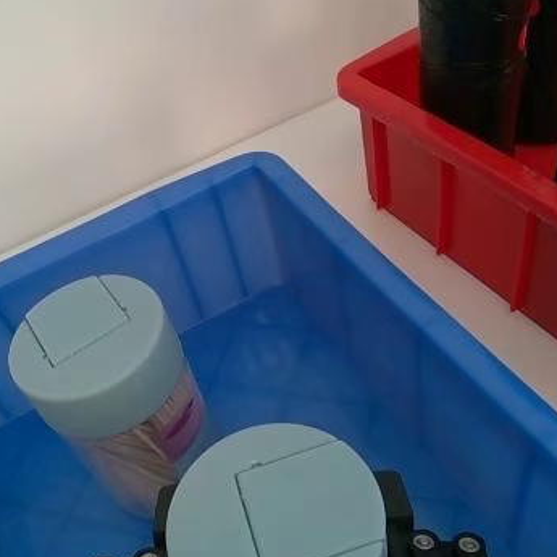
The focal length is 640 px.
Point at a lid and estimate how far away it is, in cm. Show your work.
Pixel: (96, 354)
Endpoints: (24, 393), (169, 321)
Size in pixels = √((169 − 24)² + (393 − 321)²) = 162 px
True size ≈ 4.5 cm
Distance = focal length × true size / size in pixels = 640 × 4.5 / 162 = 17.8 cm
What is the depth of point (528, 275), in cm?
24.9
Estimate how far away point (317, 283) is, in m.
0.25
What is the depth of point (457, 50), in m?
0.24
